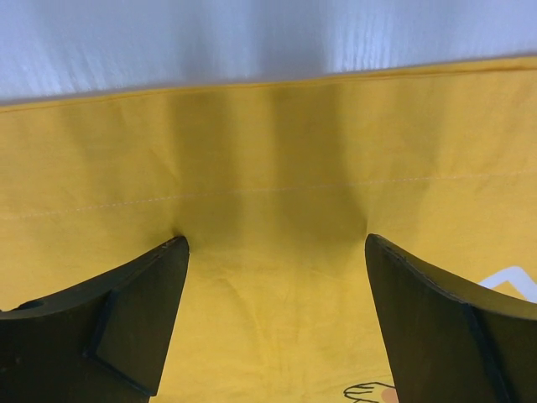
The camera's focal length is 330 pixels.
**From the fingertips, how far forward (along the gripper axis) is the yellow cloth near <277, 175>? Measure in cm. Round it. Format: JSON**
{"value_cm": 1}

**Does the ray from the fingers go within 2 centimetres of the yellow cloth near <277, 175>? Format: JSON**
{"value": false}

